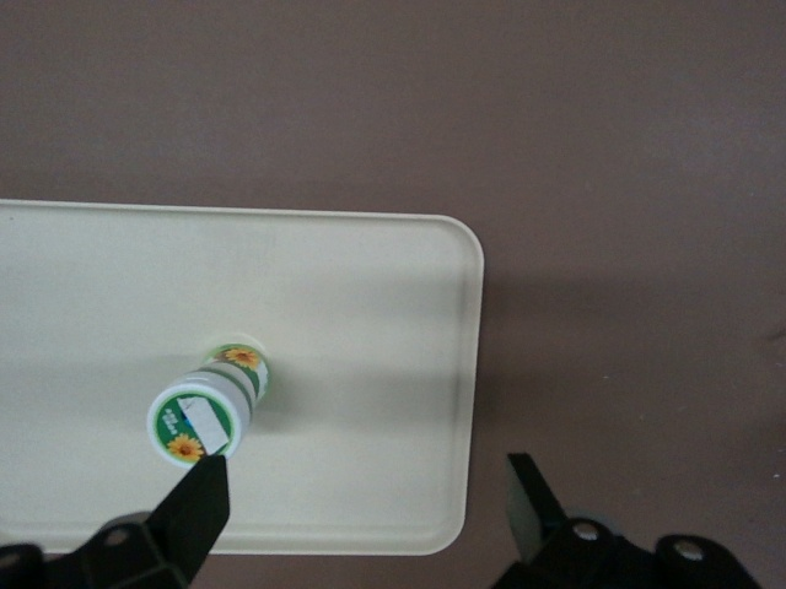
- How far should the hand move laterally to line up with the gum at <206, 408>? Roughly is fine.
- My estimate is 4 inches left.
- Give me the depth of the gum at <206, 408>. Roughly is fine.
- I'd estimate 11 inches.
- Does the TCP fall short of the tray at <369, 307> after 3 inches along its heading?
- Yep.
